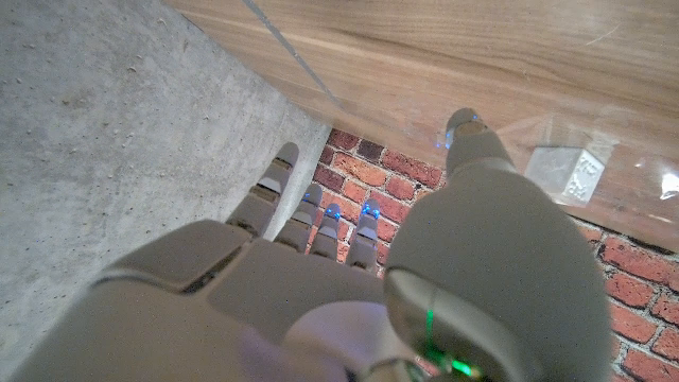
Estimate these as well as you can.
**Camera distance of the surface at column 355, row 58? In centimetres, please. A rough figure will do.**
Approximately 29 cm.

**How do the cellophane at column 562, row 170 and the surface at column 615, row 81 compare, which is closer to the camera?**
The surface at column 615, row 81.

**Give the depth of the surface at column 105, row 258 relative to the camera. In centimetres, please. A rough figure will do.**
Approximately 44 cm.

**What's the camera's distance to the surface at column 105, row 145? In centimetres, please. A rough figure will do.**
Approximately 38 cm.

